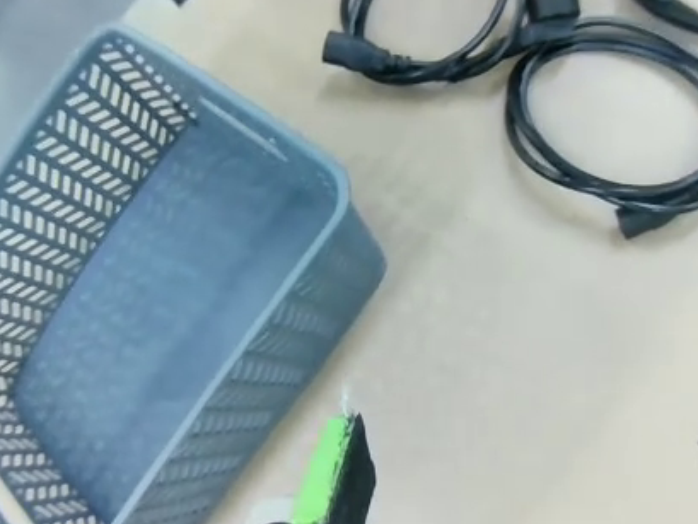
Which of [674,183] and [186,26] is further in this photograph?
[186,26]

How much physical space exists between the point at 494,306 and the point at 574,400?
0.076 metres

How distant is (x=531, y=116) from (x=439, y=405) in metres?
0.198

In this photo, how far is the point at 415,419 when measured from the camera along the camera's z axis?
36.6 cm

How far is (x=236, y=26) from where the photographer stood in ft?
1.585

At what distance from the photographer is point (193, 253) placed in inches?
17.07

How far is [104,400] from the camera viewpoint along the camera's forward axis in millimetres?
428

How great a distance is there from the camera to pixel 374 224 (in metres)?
0.406

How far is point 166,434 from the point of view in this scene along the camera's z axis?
407mm

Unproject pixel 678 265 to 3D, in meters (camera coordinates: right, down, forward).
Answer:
(0.202, 0.003, 0.343)

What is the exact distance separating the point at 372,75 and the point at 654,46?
199 millimetres

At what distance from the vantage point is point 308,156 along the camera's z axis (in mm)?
292

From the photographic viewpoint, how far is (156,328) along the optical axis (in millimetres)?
429

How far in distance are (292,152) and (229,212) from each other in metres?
0.130

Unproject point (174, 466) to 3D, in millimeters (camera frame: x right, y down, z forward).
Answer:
(-86, 101, 286)

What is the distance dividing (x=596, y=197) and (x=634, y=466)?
16.2 centimetres

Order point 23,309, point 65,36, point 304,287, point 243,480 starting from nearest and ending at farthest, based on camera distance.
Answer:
point 304,287, point 243,480, point 23,309, point 65,36

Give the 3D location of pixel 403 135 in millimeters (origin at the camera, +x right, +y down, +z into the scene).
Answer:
(37, -86, 416)

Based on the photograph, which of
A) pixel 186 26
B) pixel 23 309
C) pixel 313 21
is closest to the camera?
pixel 23 309

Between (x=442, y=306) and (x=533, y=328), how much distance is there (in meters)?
0.058

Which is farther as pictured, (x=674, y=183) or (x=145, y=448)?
(x=145, y=448)

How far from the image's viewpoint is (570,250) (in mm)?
365

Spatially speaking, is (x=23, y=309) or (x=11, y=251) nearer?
(x=11, y=251)
